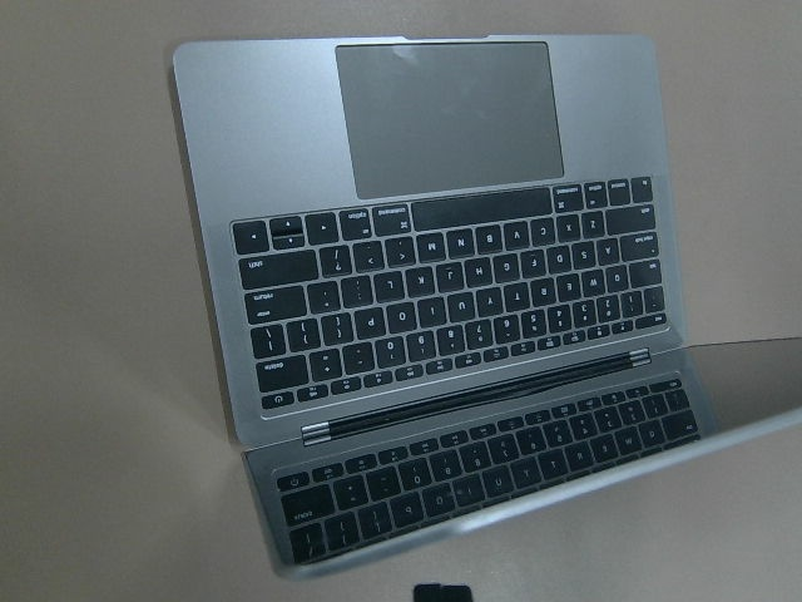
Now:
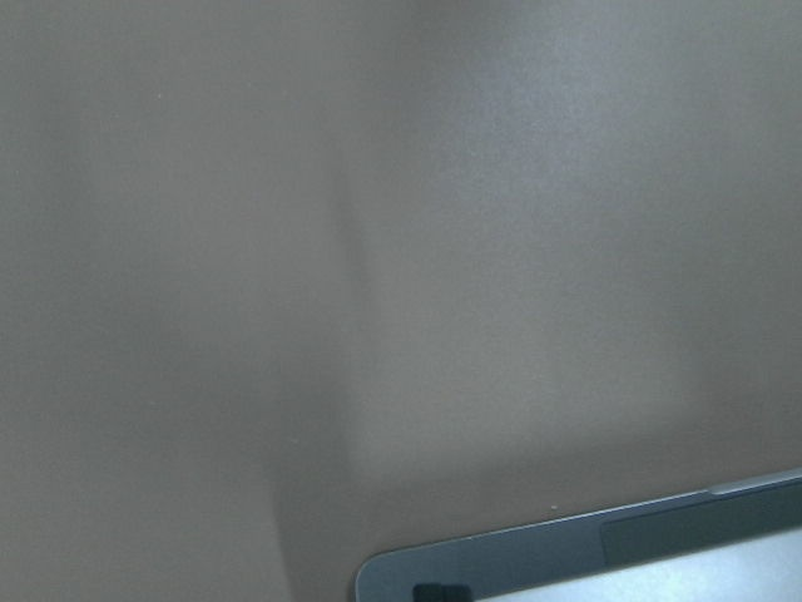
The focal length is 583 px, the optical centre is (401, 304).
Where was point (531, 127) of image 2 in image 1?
out of view
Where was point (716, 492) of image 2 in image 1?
[409, 40]
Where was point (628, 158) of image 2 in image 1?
out of view
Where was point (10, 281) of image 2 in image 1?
out of view
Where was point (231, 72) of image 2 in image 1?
out of view
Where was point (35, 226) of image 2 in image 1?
out of view
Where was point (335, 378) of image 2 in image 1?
out of view
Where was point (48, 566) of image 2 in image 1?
out of view
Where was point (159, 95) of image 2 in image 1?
out of view
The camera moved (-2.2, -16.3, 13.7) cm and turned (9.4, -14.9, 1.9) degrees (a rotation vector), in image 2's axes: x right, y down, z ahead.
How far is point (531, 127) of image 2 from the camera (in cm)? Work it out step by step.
Same point in image 1: out of view, so can't triangulate
Depth ≈ 22.8 cm
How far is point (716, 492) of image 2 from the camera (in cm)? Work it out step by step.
Same point in image 1: (409, 40)
Lens distortion: small
Without the rotation = (409, 40) rotated by (-9.4, 14.9, -1.9) degrees = (553, 139)
Shift in y = 139 - 492 = -353 px
Pixels from centre = 139 - 304 = -165 px
Depth = (focal length · move down - pixels from centre · move ahead) / shift = (583 · (-16.3) - (-165) · 13.7) / (-353) = (-9502.9 - (-2260.5)) / (-353) = -7242.4 / (-353) = 20.5 cm
